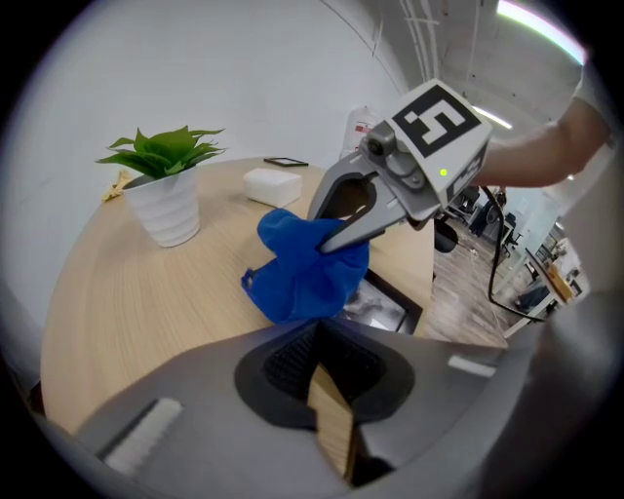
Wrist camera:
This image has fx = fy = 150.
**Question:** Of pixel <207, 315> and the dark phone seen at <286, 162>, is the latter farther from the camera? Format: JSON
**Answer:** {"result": true}

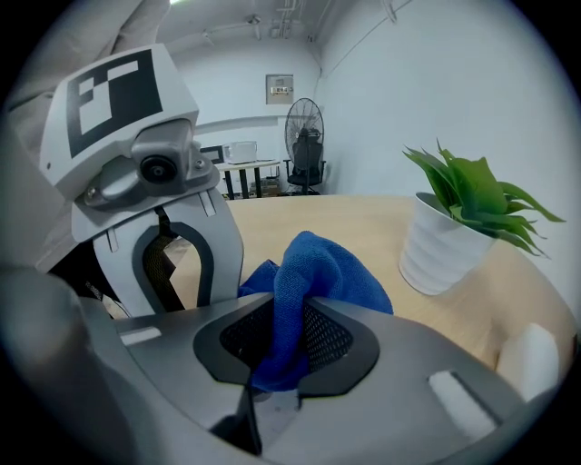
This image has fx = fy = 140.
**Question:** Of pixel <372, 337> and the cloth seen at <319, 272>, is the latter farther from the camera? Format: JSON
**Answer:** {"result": true}

